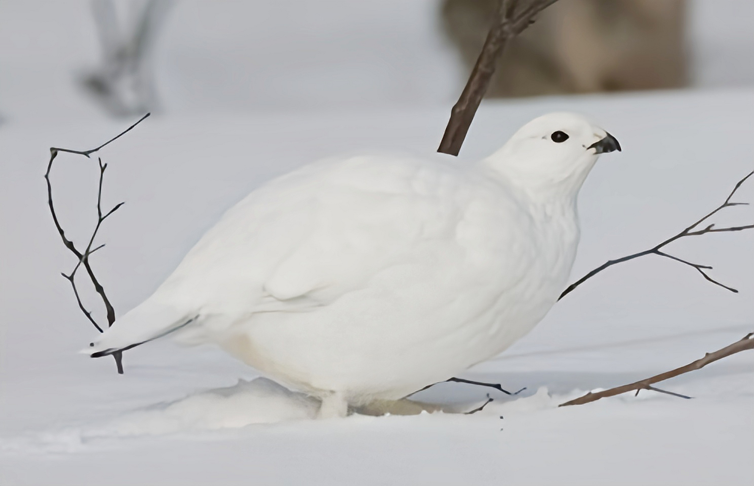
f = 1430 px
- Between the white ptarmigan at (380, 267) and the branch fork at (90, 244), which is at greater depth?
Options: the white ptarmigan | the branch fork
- the branch fork
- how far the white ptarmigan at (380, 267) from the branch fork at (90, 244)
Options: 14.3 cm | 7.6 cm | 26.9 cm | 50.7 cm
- 26.9 cm
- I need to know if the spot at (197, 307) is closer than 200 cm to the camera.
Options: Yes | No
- Yes
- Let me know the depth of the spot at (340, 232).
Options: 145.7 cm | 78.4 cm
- 78.4 cm
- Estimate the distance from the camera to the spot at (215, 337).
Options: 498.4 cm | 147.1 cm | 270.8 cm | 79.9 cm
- 79.9 cm
